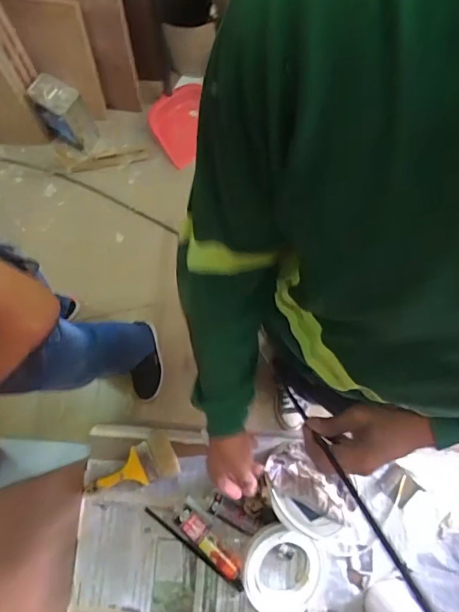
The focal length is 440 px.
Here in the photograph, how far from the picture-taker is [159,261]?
5.129ft

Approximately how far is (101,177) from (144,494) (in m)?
1.093

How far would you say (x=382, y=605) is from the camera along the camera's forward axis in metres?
0.934

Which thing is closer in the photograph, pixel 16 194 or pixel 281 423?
pixel 281 423

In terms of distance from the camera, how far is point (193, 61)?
157.8 centimetres

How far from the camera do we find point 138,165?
1.597 metres

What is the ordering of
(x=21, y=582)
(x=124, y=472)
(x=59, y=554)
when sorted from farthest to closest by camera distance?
1. (x=124, y=472)
2. (x=59, y=554)
3. (x=21, y=582)

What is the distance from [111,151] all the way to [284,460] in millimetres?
1240

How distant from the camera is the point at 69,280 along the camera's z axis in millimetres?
1504

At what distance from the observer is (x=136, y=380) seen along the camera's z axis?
147.2 cm

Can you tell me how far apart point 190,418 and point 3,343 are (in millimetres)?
1098

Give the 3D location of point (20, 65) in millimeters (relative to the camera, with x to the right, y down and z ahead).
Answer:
(-641, -738, 1361)

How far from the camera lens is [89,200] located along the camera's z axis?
1.580m

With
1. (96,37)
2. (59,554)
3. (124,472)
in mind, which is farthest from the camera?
(96,37)

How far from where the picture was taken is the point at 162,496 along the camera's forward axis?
104.2 centimetres

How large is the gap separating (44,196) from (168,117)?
1.724 feet

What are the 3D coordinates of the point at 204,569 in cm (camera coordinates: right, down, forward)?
(-5.7, 59.6, 100.6)

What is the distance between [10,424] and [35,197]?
2.577ft

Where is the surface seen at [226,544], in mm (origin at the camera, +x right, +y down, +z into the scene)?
(-6, 531, 987)

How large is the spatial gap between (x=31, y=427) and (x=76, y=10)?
1289 mm

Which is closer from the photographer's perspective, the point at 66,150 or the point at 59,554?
the point at 59,554

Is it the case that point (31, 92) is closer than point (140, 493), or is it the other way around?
point (140, 493)

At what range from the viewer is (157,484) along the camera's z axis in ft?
3.421
